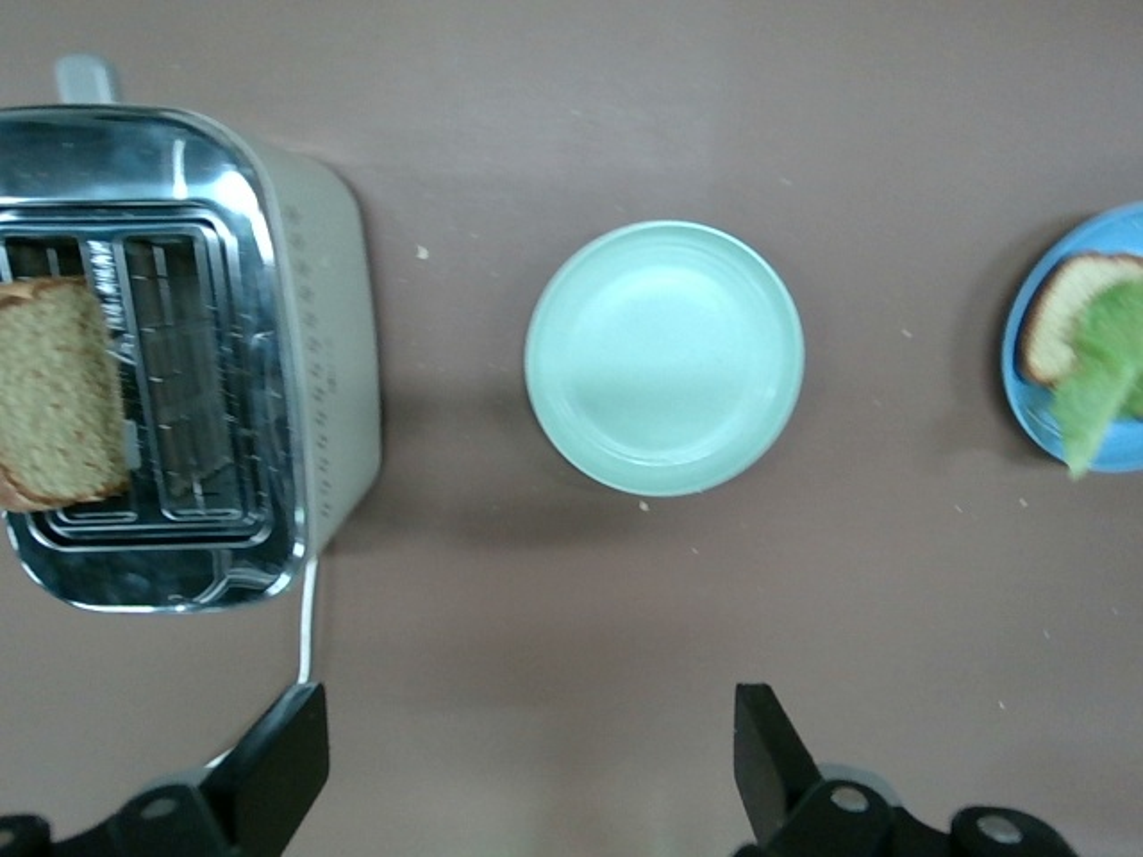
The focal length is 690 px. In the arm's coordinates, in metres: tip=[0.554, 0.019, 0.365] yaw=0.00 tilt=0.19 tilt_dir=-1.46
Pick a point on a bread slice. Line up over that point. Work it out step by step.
Bread slice: pixel (61, 397)
Where the gripper would land: (552, 386)
Error right in the picture ≈ -0.227 m
Error up in the picture ≈ 0.038 m
Picture right, in the arm's axes = (cos(yaw), sin(yaw)) = (cos(0.00), sin(0.00)) = (1.000, 0.000)
Picture up, in the arm's axes = (-sin(yaw), cos(yaw)) = (0.000, 1.000)
Move = error right × picture right + error up × picture up = -0.227 × (1.000, 0.000) + 0.038 × (0.000, 1.000) = (-0.227, 0.038) m
Goal = tip + move = (0.554, 0.019) + (-0.227, 0.038) = (0.327, 0.057) m
Length of the move = √((-0.227)² + 0.038²) = 0.230 m
Lined up already (within 0.02 m)? 0.230 ≥ 0.02, so no
